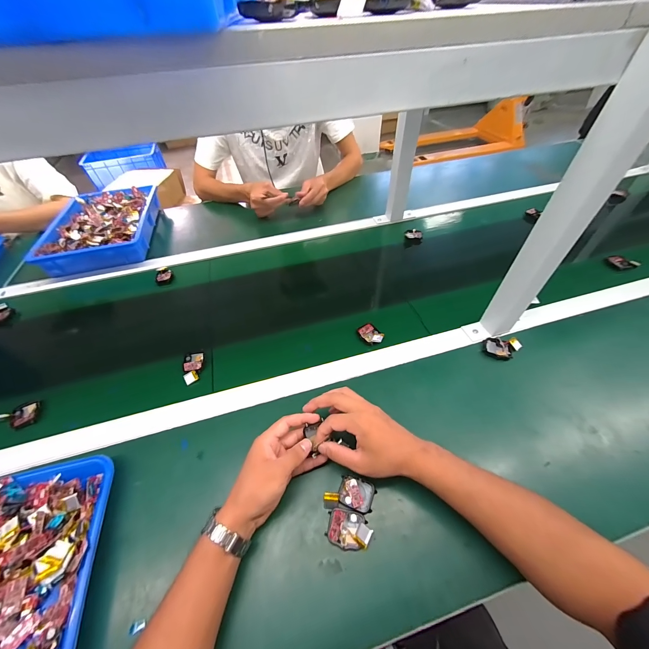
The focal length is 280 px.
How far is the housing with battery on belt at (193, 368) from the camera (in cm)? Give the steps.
Edge pixels: (194, 353), (191, 384)
Real size: about 5.8 cm
Size in pixels = sqrt((194 - 191)^2 + (384 - 353)^2) = 31 px
Depth = focal length * real size / size in pixels = 280 * 5.8 / 31 = 52.4 cm
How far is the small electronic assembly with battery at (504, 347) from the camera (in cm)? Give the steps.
Edge pixels: (482, 348), (521, 348)
Real size: about 7.1 cm
Size in pixels = 521 - 482 = 39 px
Depth = focal length * real size / size in pixels = 280 * 7.1 / 39 = 51.0 cm
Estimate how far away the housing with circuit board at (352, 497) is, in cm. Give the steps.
Edge pixels: (323, 494), (374, 494)
Real size: about 6.8 cm
Size in pixels = 374 - 323 = 51 px
Depth = focal length * real size / size in pixels = 280 * 6.8 / 51 = 37.3 cm
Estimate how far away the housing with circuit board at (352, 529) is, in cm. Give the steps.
Edge pixels: (327, 530), (373, 530)
Real size: about 5.7 cm
Size in pixels = 373 - 327 = 46 px
Depth = focal length * real size / size in pixels = 280 * 5.7 / 46 = 34.7 cm
